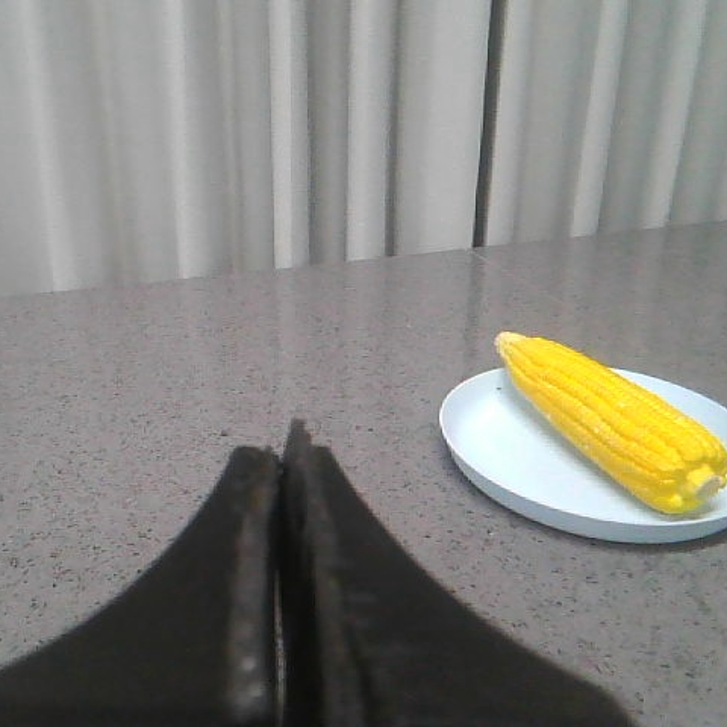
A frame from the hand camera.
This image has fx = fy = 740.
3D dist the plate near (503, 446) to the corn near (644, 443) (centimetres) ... 8.7
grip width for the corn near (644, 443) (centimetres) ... 5.2
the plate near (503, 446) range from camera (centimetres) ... 46.4
